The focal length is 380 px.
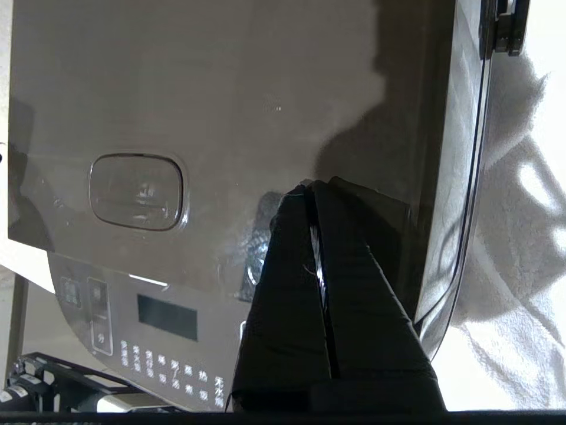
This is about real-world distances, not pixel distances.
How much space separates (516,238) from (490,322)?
0.066m

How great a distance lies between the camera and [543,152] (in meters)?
0.256

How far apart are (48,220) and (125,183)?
7.0 centimetres

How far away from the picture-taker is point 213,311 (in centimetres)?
16.6

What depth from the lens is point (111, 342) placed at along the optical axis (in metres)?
0.218

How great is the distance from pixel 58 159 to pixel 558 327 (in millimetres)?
336

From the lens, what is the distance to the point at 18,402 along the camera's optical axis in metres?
0.503

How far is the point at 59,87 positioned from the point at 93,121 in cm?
3.2

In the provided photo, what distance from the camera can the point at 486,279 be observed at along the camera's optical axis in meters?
0.278

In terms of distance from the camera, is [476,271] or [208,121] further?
[476,271]

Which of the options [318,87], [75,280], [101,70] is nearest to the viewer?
[318,87]

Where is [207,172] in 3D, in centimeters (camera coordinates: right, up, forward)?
(-3.1, 1.6, 15.4)

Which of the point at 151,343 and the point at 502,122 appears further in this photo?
the point at 502,122

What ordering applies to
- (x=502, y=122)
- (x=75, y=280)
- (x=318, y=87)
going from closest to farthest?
(x=318, y=87) → (x=75, y=280) → (x=502, y=122)

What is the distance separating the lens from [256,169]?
0.142 meters

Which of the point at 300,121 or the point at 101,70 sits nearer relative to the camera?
the point at 300,121

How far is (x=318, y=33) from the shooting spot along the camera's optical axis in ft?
0.409

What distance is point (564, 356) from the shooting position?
0.260 meters

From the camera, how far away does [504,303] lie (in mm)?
274

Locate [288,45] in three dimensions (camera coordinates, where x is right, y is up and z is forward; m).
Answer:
(0.002, 0.058, 0.130)

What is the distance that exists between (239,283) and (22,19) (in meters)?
0.187

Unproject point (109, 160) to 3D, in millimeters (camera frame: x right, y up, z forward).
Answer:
(-84, 25, 183)

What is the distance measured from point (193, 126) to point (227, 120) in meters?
0.018
